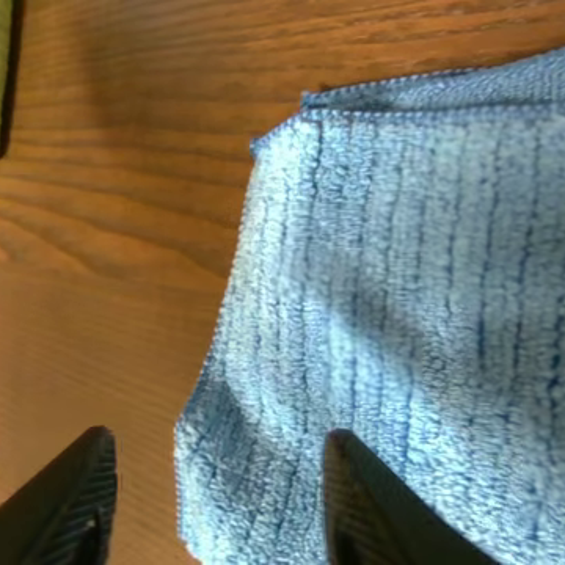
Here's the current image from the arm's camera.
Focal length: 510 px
**Would you say the cloth at column 504, row 283 is left or right of the gripper?**
right

**Does the robot need to move its hand up or down, as its camera sees things, to point at the cloth at column 504, row 283?**
up

**How far does the hand need to go straight ahead to be even with the cloth at column 504, row 283? I need it in mm.**
43 mm

